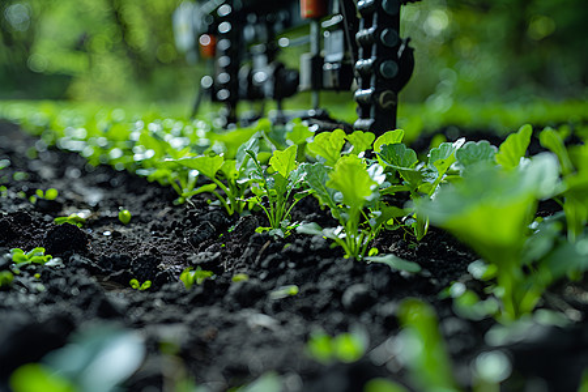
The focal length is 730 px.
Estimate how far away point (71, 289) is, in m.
0.681
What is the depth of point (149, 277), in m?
0.766
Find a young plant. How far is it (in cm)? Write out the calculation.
Pixel: (498, 222)
Opposite edges: (485, 160), (519, 316)
Size in the image = √((519 - 485)² + (316 - 160)²) = 160 px
Actual size ≈ 11.9 cm
Distance from the camera = focal length × actual size / size in the image = 730 × 11.9 / 160 = 54.3 cm
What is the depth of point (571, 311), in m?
0.595
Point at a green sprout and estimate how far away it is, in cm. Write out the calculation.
Pixel: (277, 188)
Opposite edges: (277, 150), (277, 235)
Size in the image = 235 - 150 = 85 px
Actual size ≈ 9.6 cm
Distance from the camera = focal length × actual size / size in the image = 730 × 9.6 / 85 = 82.4 cm
